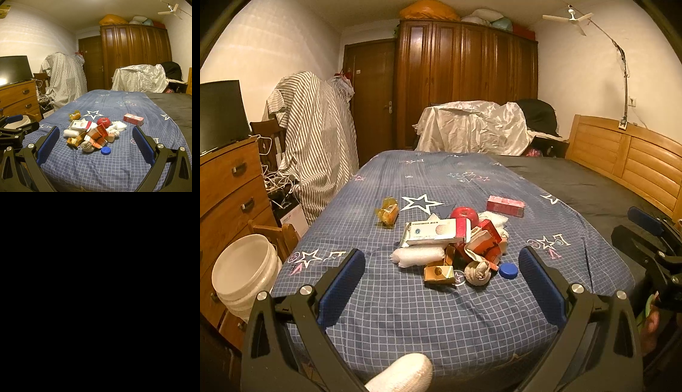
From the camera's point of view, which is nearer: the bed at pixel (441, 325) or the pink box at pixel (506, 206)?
bed
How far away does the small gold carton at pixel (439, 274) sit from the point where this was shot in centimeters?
30.6
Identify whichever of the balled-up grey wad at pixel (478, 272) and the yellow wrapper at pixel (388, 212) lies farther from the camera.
yellow wrapper
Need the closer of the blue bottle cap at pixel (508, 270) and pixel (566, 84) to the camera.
blue bottle cap at pixel (508, 270)
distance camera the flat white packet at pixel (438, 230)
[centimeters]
37.9
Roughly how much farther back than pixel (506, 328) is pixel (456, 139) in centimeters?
146.0
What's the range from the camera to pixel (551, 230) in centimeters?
49.7
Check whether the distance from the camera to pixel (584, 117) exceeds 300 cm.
No
